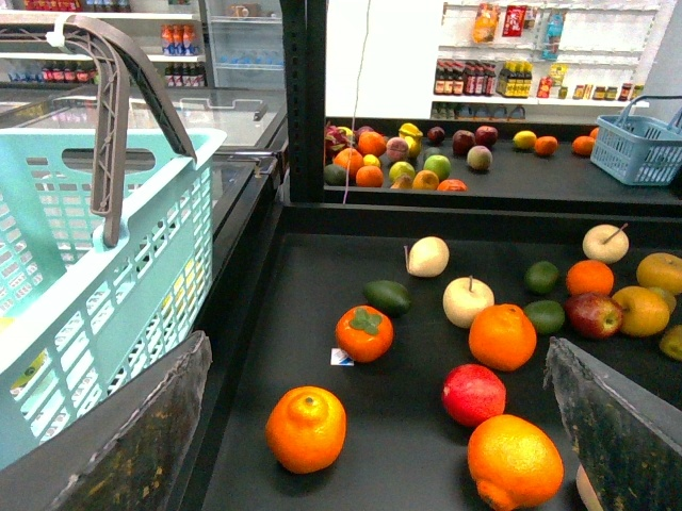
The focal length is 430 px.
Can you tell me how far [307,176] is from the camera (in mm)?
962

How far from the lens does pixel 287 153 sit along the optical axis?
3.578 feet

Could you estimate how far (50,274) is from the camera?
1.717 feet

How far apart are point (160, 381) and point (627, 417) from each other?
86 mm

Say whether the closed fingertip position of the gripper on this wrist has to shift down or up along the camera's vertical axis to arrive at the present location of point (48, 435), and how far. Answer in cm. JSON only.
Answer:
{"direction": "down", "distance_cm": 7.6}

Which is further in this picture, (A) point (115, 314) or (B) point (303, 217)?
(B) point (303, 217)

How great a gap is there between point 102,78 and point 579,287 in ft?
2.612

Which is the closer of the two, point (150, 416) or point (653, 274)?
point (150, 416)

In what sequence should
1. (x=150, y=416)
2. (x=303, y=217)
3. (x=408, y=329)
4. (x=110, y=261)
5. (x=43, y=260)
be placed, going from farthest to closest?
(x=303, y=217)
(x=408, y=329)
(x=43, y=260)
(x=110, y=261)
(x=150, y=416)

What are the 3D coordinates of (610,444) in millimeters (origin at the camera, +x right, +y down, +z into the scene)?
(52, 35, 80)

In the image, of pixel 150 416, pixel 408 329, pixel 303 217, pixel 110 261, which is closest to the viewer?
pixel 150 416

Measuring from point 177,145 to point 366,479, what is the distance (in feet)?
1.344

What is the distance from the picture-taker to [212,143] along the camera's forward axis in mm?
421

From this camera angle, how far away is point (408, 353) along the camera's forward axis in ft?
2.168

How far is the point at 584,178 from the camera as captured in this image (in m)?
1.367

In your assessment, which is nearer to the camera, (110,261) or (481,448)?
(110,261)

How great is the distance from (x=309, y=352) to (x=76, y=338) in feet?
1.441

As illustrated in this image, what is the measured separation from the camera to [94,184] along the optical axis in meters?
0.241

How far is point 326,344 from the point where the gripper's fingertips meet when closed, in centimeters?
58.6

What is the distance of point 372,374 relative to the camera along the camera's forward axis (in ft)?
2.045

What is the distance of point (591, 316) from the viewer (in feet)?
2.233

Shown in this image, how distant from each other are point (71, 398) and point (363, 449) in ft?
1.196

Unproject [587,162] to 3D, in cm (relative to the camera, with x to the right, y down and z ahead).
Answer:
(88.1, -34.8, 150.2)

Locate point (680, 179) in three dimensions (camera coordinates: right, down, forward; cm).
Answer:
(105.2, -25.0, 130.3)

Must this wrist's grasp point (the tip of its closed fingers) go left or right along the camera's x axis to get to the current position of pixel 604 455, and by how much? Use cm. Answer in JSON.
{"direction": "right", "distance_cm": 4.2}

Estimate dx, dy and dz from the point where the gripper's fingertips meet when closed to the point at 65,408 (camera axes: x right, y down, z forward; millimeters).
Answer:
(-167, 64, 140)

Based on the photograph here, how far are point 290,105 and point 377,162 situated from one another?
0.519 m
